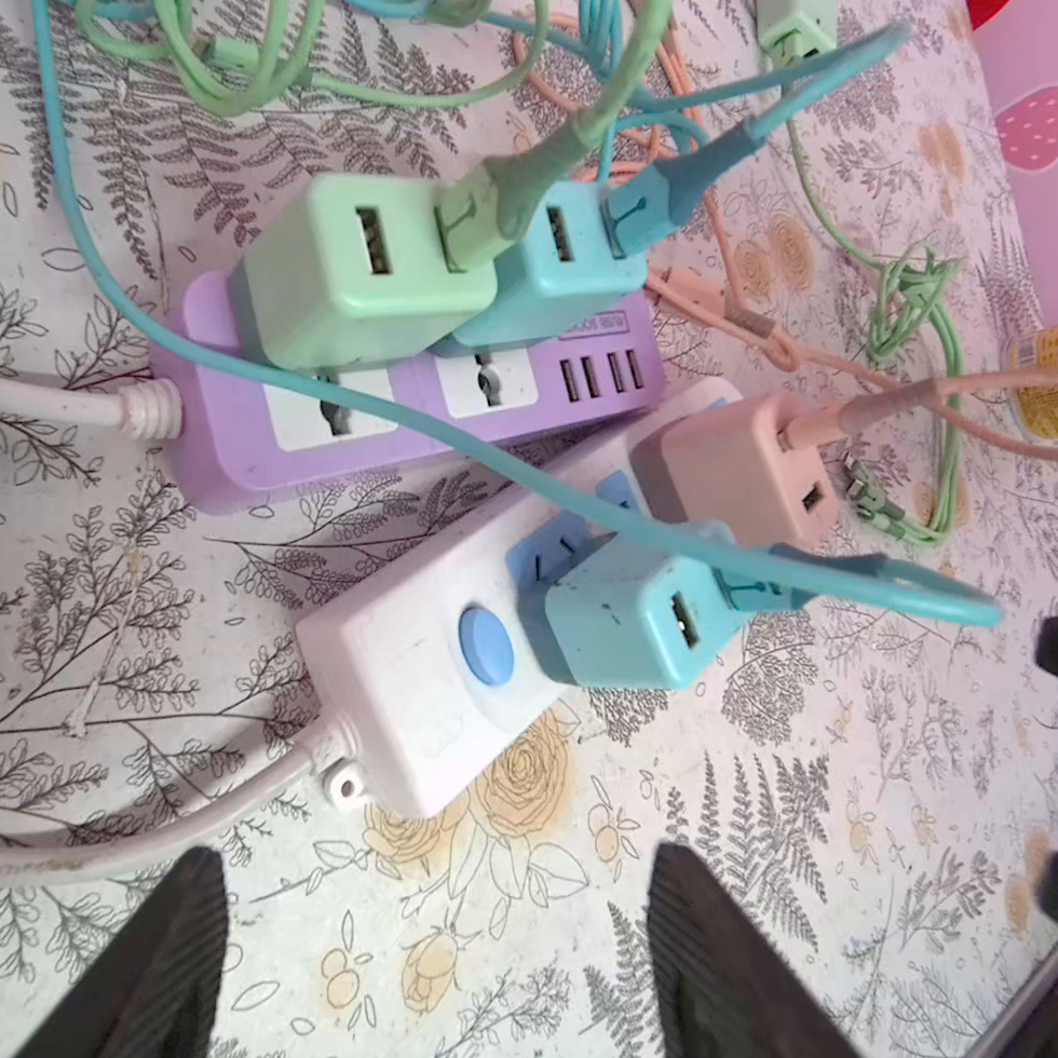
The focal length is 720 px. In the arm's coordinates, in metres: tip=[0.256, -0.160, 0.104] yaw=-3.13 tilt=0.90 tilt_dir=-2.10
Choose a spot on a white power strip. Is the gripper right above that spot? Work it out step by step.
White power strip: at (401, 688)
Spot straight below the gripper: (227, 805)
Error right in the image ~ 0.034 m
Error up in the image ~ 0.024 m
Image right, in the arm's axes = (cos(yaw), sin(yaw)) = (cos(-3.13), sin(-3.13)) = (-1.000, -0.012)
Image up, in the arm's axes = (-sin(yaw), cos(yaw)) = (0.012, -1.000)
Move = error right * image right + error up * image up = 0.034 * (-1.000, -0.012) + 0.024 * (0.012, -1.000) = (-0.034, -0.024) m
Goal = tip + move = (0.256, -0.160) + (-0.034, -0.024) = (0.222, -0.184) m
Length of the move = sqrt((-0.034)**2 + (-0.024)**2) = 0.042 m
Lined up (within 0.02 m)? 0.042 >= 0.02, so no
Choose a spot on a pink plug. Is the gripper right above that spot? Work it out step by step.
Pink plug: at (744, 469)
Spot straight below the gripper: (227, 805)
Error right in the image ~ 0.124 m
Error up in the image ~ 0.078 m
Image right, in the arm's axes = (cos(yaw), sin(yaw)) = (cos(-3.13), sin(-3.13)) = (-1.000, -0.012)
Image up, in the arm's axes = (-sin(yaw), cos(yaw)) = (0.012, -1.000)
Move = error right * image right + error up * image up = 0.124 * (-1.000, -0.012) + 0.078 * (0.012, -1.000) = (-0.123, -0.079) m
Goal = tip + move = (0.256, -0.160) + (-0.123, -0.079) = (0.133, -0.239) m
Length of the move = sqrt((-0.123)**2 + (-0.079)**2) = 0.146 m
Lined up (within 0.02 m)? 0.146 >= 0.02, so no
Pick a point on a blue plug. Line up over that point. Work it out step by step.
Blue plug: at (625, 614)
Spot straight below the gripper: (227, 805)
Error right in the image ~ 0.072 m
Error up in the image ~ 0.038 m
Image right, in the arm's axes = (cos(yaw), sin(yaw)) = (cos(-3.13), sin(-3.13)) = (-1.000, -0.012)
Image up, in the arm's axes = (-sin(yaw), cos(yaw)) = (0.012, -1.000)
Move = error right * image right + error up * image up = 0.072 * (-1.000, -0.012) + 0.038 * (0.012, -1.000) = (-0.072, -0.039) m
Goal = tip + move = (0.256, -0.160) + (-0.072, -0.039) = (0.184, -0.199) m
Length of the move = sqrt((-0.072)**2 + (-0.039)**2) = 0.082 m
Lined up before the move (within 0.02 m)? 0.082 >= 0.02, so no
